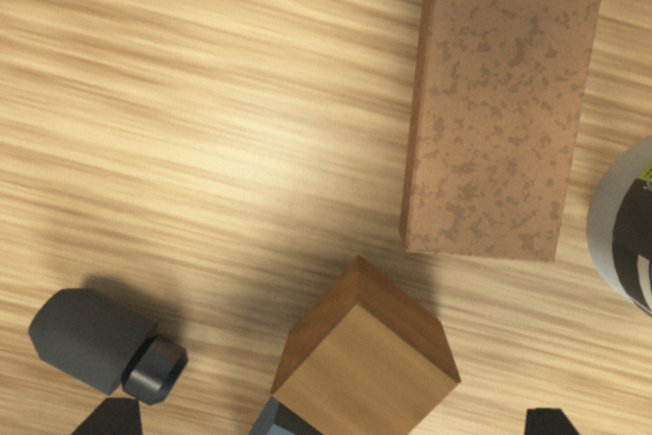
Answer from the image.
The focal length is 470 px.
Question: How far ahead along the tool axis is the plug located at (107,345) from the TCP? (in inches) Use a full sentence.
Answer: Counting only the direction the gripper points, the plug located at (107,345) is ahead of the jaw tips by 1.2 in.

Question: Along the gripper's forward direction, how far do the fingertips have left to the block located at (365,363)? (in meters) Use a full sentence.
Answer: In the gripper's forward direction, the gap from the tips to the block located at (365,363) measures 0.017 m.

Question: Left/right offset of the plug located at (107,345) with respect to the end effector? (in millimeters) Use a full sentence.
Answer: Relative to the jaws, the side-to-side position of the plug located at (107,345) is 63 mm to the left.

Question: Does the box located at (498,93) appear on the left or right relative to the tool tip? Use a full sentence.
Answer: Relative to my fingers, the box located at (498,93) is on my right.

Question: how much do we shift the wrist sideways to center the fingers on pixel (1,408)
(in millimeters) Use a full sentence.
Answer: In the left-right direction, pixel (1,408) is displaced from the claw by 114 mm to the left.

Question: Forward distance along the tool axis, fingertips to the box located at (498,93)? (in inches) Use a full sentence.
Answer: Ignoring sideways offset, the box located at (498,93) is ahead of the fingertips along the tool axis by 1.2 in.

